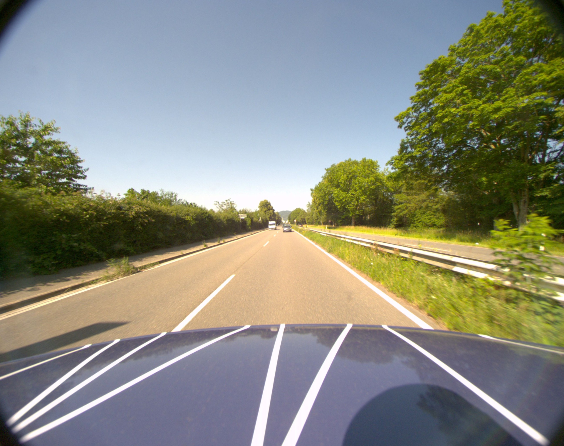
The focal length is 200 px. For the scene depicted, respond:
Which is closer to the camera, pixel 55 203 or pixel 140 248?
pixel 55 203

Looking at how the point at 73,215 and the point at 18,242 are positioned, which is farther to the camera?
the point at 73,215

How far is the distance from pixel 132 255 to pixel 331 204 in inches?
1893

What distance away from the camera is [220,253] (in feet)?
40.2

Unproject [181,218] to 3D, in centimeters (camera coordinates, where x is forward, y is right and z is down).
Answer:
(1568, -808, -52)

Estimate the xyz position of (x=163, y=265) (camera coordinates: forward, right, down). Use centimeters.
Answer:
(901, -546, 184)

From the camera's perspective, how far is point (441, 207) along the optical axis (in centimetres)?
3340

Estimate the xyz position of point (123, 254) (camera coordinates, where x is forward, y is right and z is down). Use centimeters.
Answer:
(986, -794, 144)

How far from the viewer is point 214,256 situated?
436 inches

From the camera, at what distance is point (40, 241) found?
675 cm

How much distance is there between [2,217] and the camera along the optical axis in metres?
6.11

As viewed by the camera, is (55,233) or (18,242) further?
(55,233)

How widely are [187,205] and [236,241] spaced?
5.85 meters

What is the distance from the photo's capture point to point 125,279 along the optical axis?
21.9 feet

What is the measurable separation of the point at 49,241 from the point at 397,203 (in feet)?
176

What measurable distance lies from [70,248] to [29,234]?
1.04 metres

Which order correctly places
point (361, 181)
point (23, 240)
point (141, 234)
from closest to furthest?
point (23, 240) < point (141, 234) < point (361, 181)

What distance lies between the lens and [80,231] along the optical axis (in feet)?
26.3

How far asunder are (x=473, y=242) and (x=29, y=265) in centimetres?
2515

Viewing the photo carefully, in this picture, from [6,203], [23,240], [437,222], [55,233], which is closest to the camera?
[6,203]

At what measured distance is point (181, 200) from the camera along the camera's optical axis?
18.6m

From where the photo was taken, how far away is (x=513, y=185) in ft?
44.2

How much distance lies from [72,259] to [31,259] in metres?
1.15
